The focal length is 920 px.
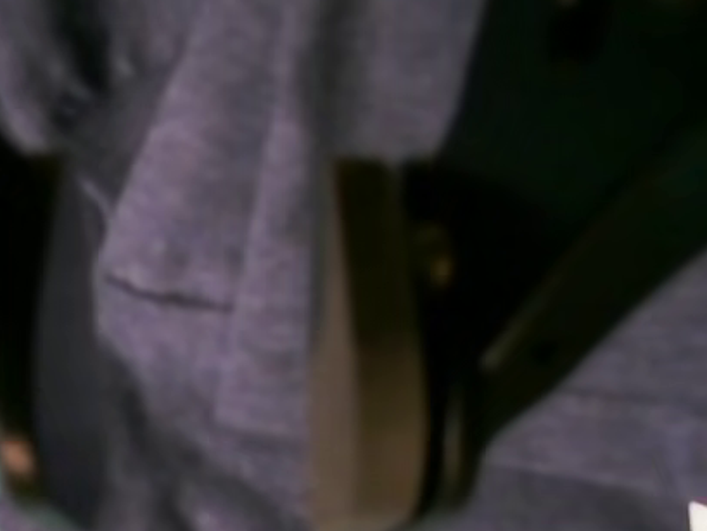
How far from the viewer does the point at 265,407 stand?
20.9 cm

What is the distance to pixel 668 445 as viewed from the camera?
0.221m

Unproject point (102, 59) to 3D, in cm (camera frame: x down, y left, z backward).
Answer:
(-4.8, 5.8, -21.8)

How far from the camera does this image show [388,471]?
3.27 inches

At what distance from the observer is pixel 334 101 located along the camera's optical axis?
0.606ft

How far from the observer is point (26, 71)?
0.687 feet

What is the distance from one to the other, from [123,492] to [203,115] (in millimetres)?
92

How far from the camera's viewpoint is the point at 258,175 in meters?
0.191

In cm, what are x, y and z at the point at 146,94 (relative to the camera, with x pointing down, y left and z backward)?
(-4.0, 4.8, -21.9)

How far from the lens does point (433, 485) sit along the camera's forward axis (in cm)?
8.6

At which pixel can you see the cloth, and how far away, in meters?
(211,298), 0.197 meters

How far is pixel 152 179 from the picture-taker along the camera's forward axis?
0.630ft
